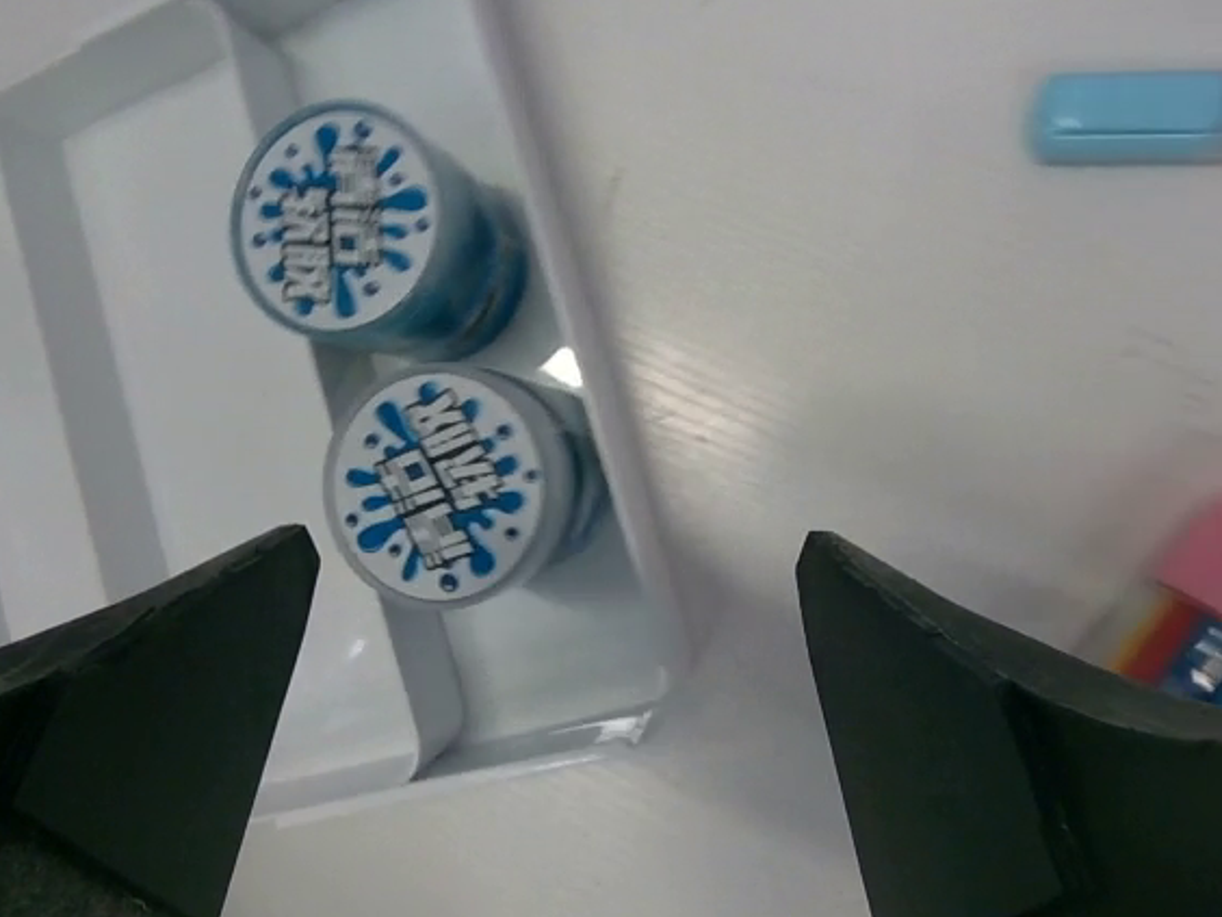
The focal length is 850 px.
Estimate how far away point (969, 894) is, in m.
0.084
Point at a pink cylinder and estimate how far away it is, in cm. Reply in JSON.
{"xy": [1216, 558], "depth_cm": 21.7}
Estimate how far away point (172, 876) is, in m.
0.101
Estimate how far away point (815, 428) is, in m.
0.265
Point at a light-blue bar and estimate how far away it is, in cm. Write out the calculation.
Pixel: (1140, 113)
Opposite edges: (1141, 72), (1141, 165)
Size in the image = 165 - 72 = 93 px
Actual size: about 2.5 cm
Depth = focal length * actual size / size in the image = 850 * 2.5 / 93 = 22.8 cm
